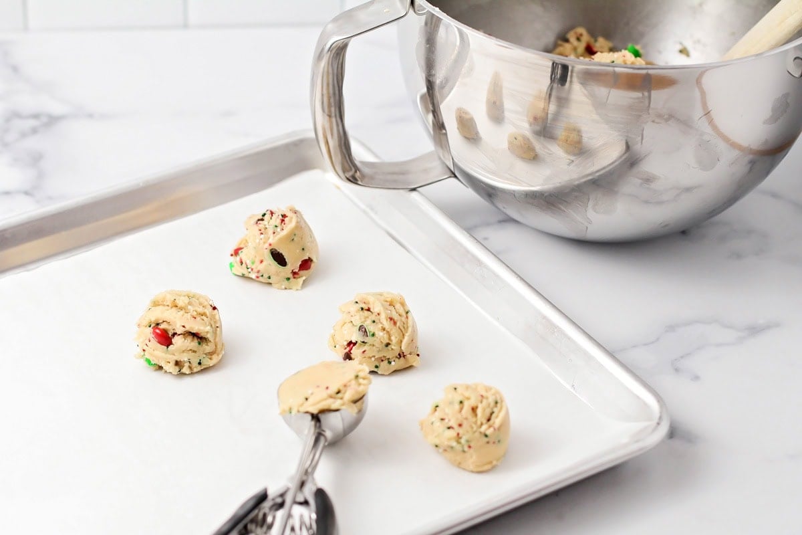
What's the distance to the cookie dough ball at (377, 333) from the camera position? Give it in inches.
26.8 inches
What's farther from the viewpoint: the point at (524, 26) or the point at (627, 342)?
the point at (524, 26)
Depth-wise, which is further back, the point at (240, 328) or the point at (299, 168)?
the point at (299, 168)
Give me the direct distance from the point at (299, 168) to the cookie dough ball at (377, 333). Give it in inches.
7.1 inches
